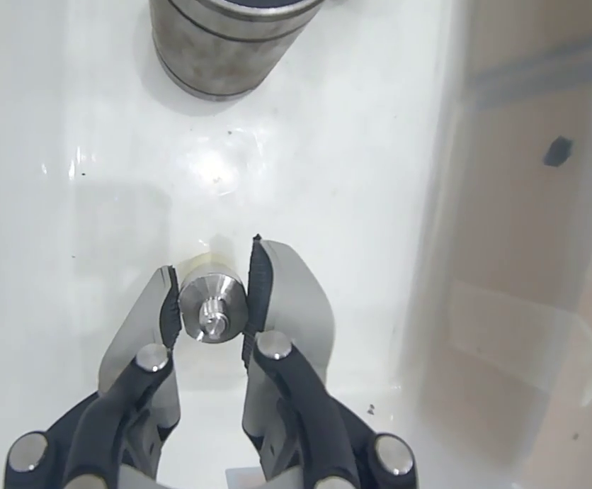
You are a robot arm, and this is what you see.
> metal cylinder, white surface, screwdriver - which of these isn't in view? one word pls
Screwdriver
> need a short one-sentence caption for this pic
A gripper closes around a small silver metal part on a white surface, with a larger metal cylinder nearby.
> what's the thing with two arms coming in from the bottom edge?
A two-finger gripper
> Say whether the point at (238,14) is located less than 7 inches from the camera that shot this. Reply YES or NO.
YES
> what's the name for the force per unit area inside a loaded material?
Stress
